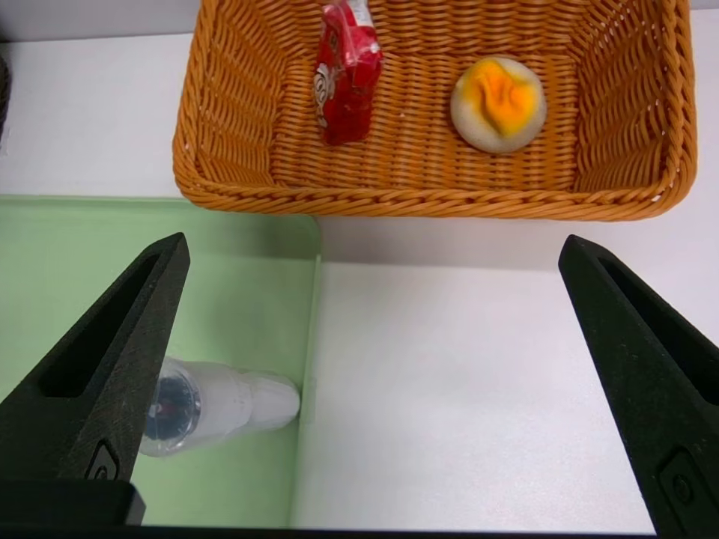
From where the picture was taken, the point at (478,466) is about 31.4 centimeters away.
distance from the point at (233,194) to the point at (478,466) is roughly 23.0 centimeters
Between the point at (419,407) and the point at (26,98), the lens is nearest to the point at (419,407).
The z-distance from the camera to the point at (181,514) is 32.4 centimeters.
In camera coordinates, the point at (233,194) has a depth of 28.5 centimeters.
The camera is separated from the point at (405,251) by 35.7 centimeters.
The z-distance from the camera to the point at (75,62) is 44.5 centimeters.
